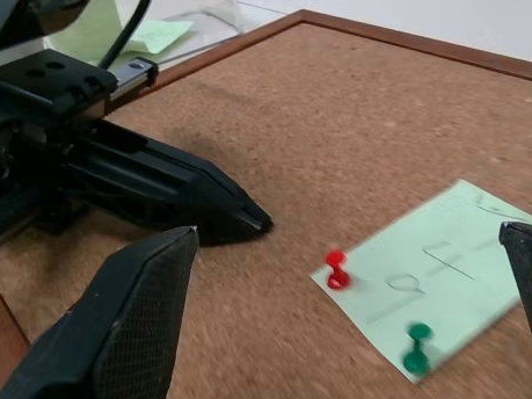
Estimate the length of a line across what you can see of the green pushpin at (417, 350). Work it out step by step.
Actual size ~ 1.5 cm
Edge pixels: (415, 373), (420, 323)
Size in pixels = sqrt((420 - 415)**2 + (373 - 323)**2) = 50 px
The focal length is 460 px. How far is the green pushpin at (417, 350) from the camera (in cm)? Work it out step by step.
Depth = focal length * actual size / size in pixels = 460 * 1.5 / 50 = 13.8 cm
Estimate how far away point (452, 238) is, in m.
0.17
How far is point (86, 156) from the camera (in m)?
0.17
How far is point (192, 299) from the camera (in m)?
0.16
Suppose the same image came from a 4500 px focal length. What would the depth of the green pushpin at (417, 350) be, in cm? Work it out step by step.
Depth = focal length * actual size / size in pixels = 4500 * 1.5 / 50 = 135.0 cm
